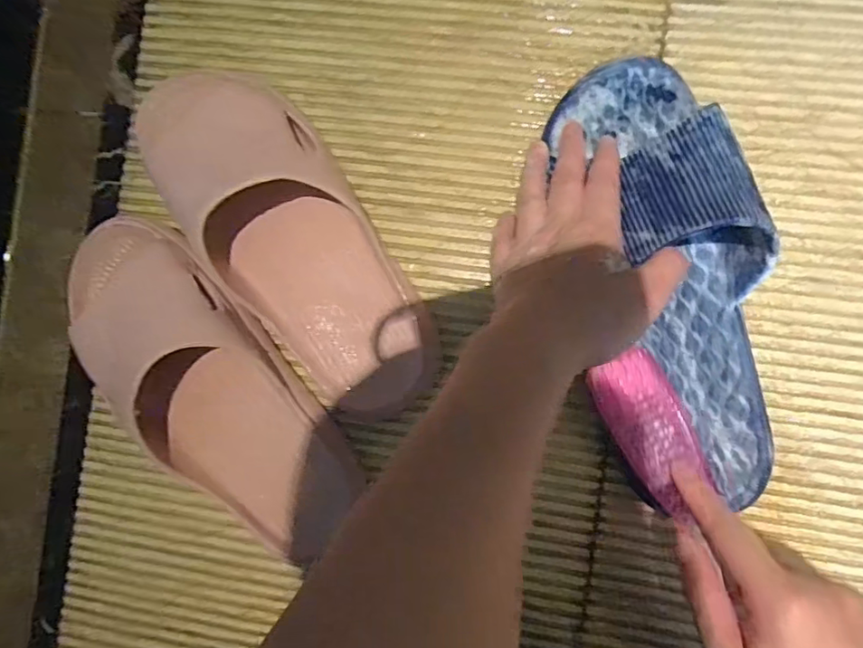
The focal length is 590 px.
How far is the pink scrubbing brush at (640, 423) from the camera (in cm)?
34.0
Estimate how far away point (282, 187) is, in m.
0.340
